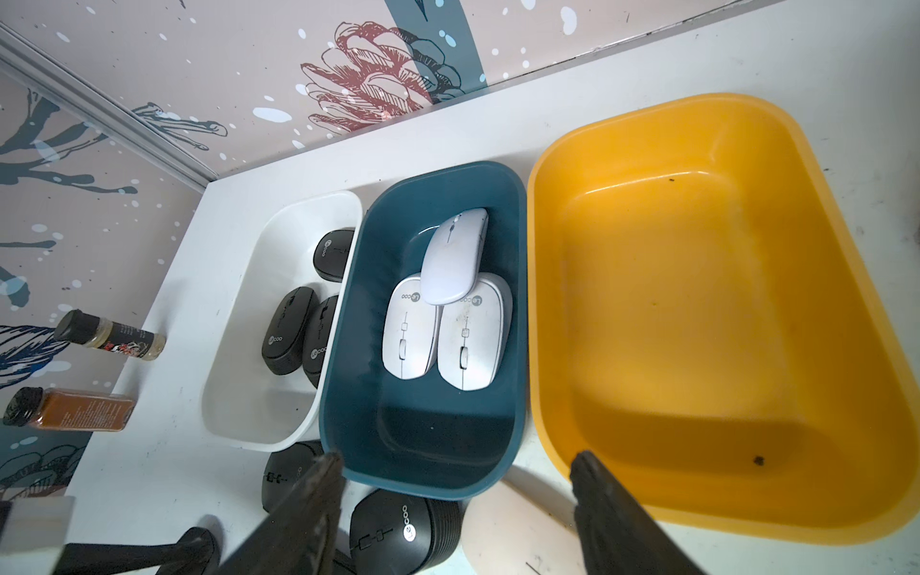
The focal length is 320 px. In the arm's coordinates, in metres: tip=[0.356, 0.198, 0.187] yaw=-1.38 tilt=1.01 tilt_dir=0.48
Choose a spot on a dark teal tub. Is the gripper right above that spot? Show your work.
Dark teal tub: at (423, 438)
Going straight down, the gripper lands at: (557, 467)
Error right in the image: about -0.110 m
Error up in the image: about 0.019 m
Image right, in the arm's axes = (cos(yaw), sin(yaw)) = (cos(-1.38), sin(-1.38)) = (0.190, -0.982)
Image up, in the arm's axes = (-sin(yaw), cos(yaw)) = (0.982, 0.190)
Move = error right * image right + error up * image up = -0.110 * (0.190, -0.982) + 0.019 * (0.982, 0.190) = (-0.002, 0.112) m
Target = tip + move = (0.356, 0.198) + (-0.002, 0.112) = (0.354, 0.310) m
Distance to move = sqrt((-0.002)^2 + 0.112^2) = 0.112 m
Lined up (within 0.02 m)? 0.112 >= 0.02, so no
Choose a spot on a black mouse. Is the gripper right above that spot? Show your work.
Black mouse: at (321, 318)
Going straight down, the gripper lands at: (557, 467)
Error right in the image: about -0.227 m
Error up in the image: about 0.130 m
Image right, in the arm's axes = (cos(yaw), sin(yaw)) = (cos(-1.38), sin(-1.38)) = (0.190, -0.982)
Image up, in the arm's axes = (-sin(yaw), cos(yaw)) = (0.982, 0.190)
Move = error right * image right + error up * image up = -0.227 * (0.190, -0.982) + 0.130 * (0.982, 0.190) = (0.085, 0.248) m
Target = tip + move = (0.356, 0.198) + (0.085, 0.248) = (0.441, 0.446) m
Distance to move = sqrt(0.085^2 + 0.248^2) = 0.262 m
Lined up (within 0.02 m)? 0.262 >= 0.02, so no
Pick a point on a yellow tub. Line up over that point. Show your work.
Yellow tub: at (720, 366)
Going straight down, the gripper lands at: (557, 467)
Error right in the image: about 0.115 m
Error up in the image: about 0.057 m
Image right, in the arm's axes = (cos(yaw), sin(yaw)) = (cos(-1.38), sin(-1.38)) = (0.190, -0.982)
Image up, in the arm's axes = (-sin(yaw), cos(yaw)) = (0.982, 0.190)
Move = error right * image right + error up * image up = 0.115 * (0.190, -0.982) + 0.057 * (0.982, 0.190) = (0.078, -0.102) m
Target = tip + move = (0.356, 0.198) + (0.078, -0.102) = (0.434, 0.096) m
Distance to move = sqrt(0.078^2 + (-0.102)^2) = 0.128 m
Lined up before the move (within 0.02 m)? 0.128 >= 0.02, so no
